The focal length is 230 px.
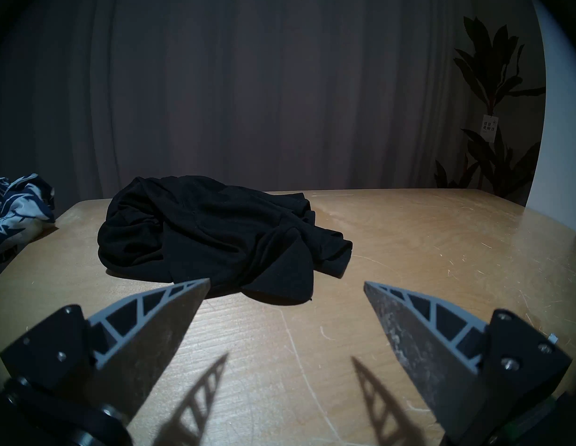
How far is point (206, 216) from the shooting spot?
0.241m

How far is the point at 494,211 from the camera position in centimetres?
52.5

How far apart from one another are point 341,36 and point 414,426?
1220mm

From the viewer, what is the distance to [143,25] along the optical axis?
26.21 inches

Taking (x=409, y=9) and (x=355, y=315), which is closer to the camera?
(x=355, y=315)

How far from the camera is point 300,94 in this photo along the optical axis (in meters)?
0.963

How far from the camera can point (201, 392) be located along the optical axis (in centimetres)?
12.4

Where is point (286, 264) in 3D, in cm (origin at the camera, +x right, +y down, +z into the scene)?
(-0.1, 3.9, 21.0)

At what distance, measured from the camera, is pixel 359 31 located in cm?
87.6

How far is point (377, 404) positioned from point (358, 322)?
0.068 m

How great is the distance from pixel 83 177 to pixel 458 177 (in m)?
2.059

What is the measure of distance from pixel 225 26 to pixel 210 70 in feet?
0.626

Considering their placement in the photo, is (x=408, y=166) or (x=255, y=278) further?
(x=408, y=166)

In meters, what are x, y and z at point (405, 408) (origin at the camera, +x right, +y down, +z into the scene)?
(0.072, 0.114, 0.119)

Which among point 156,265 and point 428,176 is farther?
point 428,176

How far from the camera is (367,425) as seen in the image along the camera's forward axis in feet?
0.364

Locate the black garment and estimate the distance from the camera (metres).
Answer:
(218, 234), 0.214 metres

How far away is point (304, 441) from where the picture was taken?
103 millimetres
